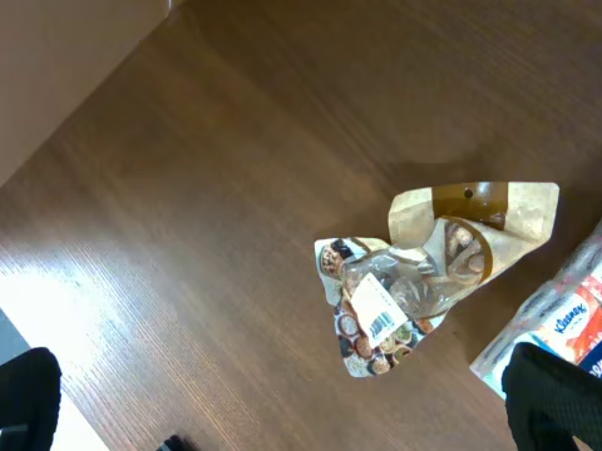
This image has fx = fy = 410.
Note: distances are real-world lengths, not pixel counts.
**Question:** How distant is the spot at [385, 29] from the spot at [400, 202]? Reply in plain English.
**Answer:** Around 8.3 in.

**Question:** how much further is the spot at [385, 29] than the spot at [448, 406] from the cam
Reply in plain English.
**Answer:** About 3.2 in.

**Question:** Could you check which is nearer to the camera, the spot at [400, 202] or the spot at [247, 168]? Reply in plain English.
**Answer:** The spot at [400, 202] is closer to the camera.

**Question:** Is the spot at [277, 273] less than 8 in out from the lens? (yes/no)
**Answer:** no

